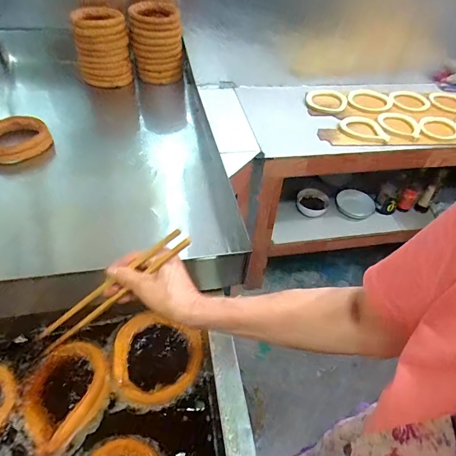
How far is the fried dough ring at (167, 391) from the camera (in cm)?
62.8
